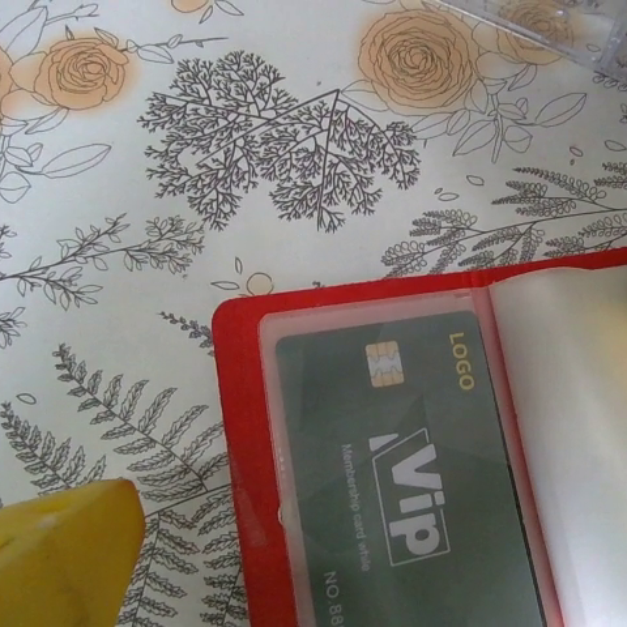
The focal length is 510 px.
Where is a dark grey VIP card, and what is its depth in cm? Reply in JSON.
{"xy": [413, 534], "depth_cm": 12.2}
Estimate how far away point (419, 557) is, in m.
0.121
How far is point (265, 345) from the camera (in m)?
0.130
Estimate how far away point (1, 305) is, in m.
0.140
